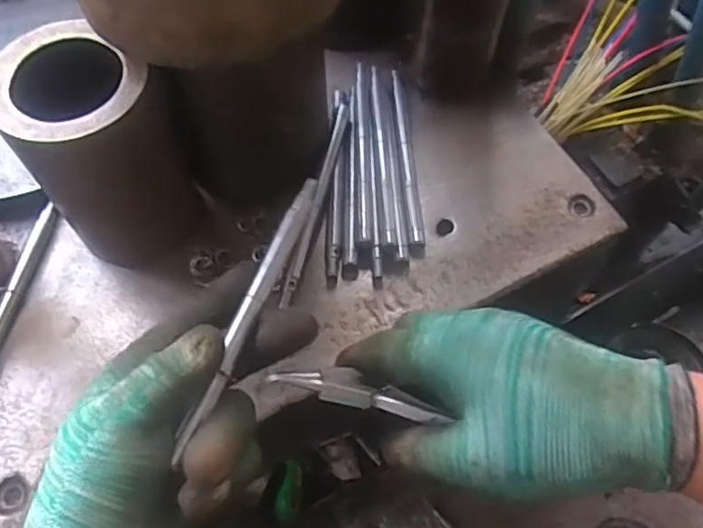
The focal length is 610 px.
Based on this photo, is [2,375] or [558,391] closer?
[558,391]

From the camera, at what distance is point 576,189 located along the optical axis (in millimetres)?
462

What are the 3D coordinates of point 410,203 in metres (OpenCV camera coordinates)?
(0.043, -0.044, 0.446)

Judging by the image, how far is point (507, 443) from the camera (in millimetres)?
263

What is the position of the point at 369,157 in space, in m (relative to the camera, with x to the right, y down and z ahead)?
(0.014, -0.078, 0.455)

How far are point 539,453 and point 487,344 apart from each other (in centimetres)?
5.2

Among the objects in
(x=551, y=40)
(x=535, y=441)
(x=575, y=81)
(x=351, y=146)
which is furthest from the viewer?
(x=551, y=40)

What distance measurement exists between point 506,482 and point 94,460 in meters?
0.17

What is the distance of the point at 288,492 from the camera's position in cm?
72.0

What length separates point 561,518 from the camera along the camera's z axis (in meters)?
0.77

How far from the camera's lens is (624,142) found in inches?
23.38

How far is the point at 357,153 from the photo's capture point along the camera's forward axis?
0.46 metres

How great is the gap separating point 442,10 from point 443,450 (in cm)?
31.4

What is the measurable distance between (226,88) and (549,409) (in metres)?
0.24

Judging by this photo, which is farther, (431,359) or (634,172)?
(634,172)

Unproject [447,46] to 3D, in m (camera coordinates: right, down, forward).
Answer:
(0.072, -0.163, 0.466)

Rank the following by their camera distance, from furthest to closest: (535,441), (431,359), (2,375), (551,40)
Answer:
(551,40)
(2,375)
(431,359)
(535,441)

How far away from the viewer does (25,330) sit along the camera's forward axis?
0.41m

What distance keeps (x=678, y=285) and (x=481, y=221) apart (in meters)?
0.69

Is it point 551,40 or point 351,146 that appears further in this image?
point 551,40

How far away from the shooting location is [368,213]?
0.43m

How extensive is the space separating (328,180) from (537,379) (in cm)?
22.9

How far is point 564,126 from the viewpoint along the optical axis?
0.58 meters
